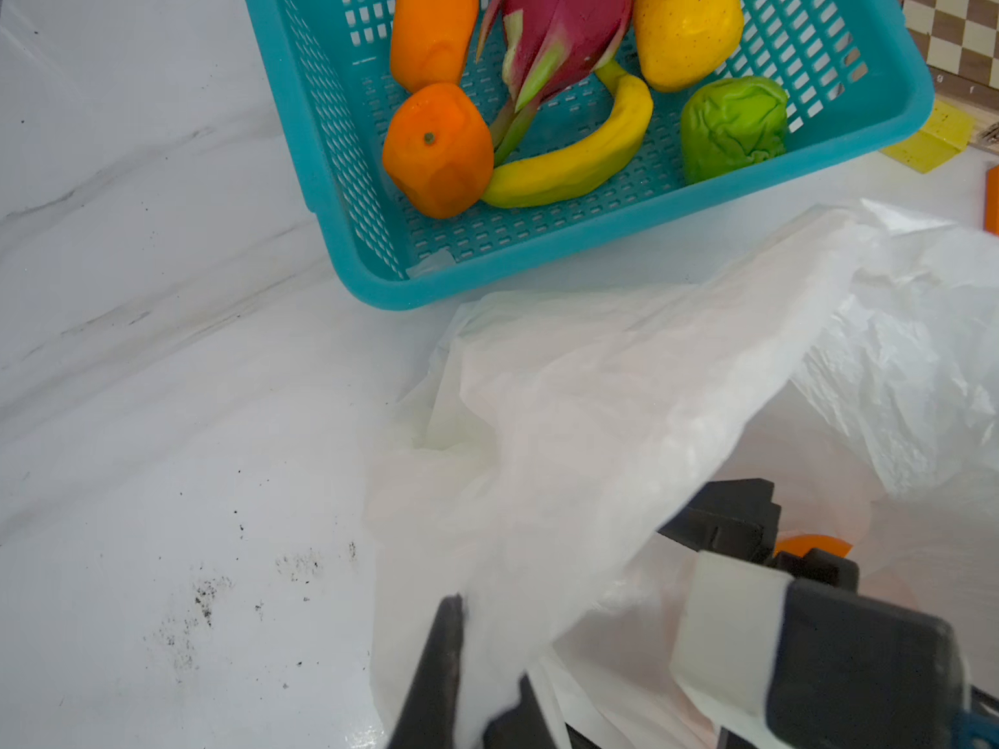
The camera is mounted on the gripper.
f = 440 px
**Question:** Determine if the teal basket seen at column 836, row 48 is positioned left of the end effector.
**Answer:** no

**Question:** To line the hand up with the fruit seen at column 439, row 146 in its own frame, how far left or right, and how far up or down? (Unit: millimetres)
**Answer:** left 15 millimetres, up 86 millimetres

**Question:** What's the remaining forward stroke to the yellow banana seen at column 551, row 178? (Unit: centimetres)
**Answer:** 27.2 centimetres

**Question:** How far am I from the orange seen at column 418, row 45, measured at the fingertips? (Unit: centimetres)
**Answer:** 32.6 centimetres

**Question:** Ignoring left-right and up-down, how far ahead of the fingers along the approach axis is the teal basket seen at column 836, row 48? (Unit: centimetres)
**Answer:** 27.2 centimetres

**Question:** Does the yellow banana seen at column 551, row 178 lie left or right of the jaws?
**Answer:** right

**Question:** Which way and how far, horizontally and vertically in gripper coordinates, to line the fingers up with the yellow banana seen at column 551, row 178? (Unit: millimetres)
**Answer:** right 62 millimetres, up 66 millimetres

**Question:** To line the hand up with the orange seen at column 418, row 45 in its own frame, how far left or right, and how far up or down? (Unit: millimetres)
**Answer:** left 30 millimetres, up 142 millimetres

